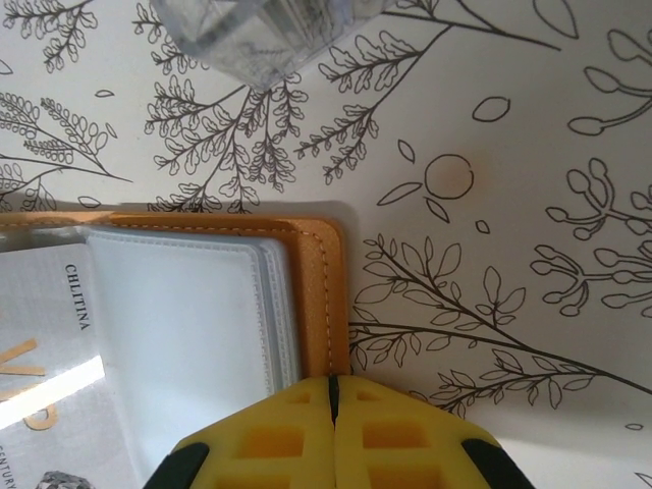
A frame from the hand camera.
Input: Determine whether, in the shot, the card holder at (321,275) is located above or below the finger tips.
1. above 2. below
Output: 1. above
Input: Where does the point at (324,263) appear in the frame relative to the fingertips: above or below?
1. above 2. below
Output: 1. above
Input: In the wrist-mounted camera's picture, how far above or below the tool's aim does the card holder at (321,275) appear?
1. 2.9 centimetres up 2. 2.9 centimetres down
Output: 1. 2.9 centimetres up
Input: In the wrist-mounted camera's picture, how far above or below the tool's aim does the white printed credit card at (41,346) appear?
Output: 0.5 centimetres up
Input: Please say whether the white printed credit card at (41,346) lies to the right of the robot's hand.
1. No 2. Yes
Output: 1. No
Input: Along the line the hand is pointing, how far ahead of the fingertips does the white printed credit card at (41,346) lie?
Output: 1.2 centimetres
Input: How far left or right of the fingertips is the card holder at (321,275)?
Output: 0.3 centimetres left
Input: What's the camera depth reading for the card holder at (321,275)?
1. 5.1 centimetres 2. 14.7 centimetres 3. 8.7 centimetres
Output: 3. 8.7 centimetres
